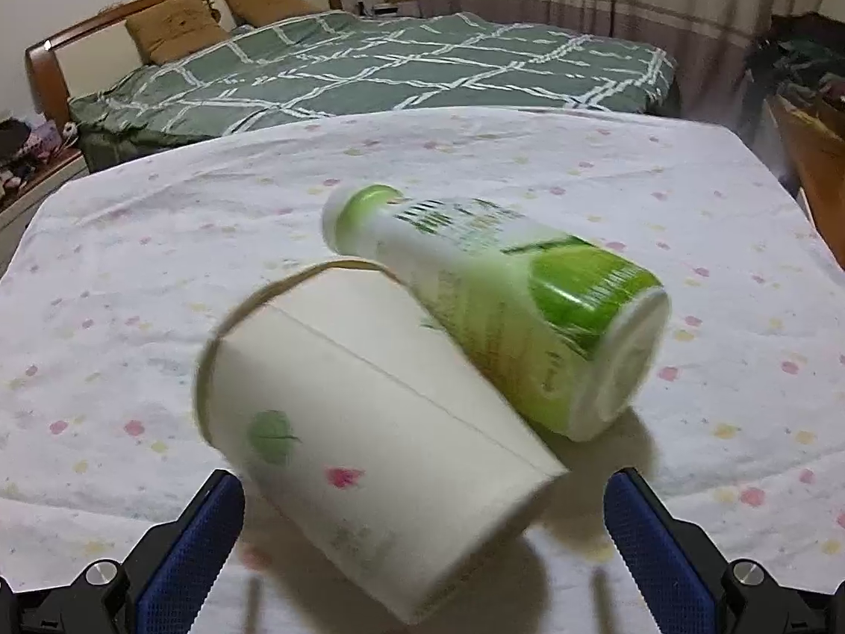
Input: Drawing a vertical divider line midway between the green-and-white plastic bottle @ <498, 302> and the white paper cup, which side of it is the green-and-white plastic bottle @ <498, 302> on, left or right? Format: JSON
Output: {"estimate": "right"}
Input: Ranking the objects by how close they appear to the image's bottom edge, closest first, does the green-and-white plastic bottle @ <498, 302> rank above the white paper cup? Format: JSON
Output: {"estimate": "no"}
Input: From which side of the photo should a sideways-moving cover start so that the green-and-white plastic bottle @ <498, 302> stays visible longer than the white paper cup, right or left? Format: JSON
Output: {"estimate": "left"}
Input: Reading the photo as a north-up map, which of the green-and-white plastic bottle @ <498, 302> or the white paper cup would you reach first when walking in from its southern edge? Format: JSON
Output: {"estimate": "the white paper cup"}
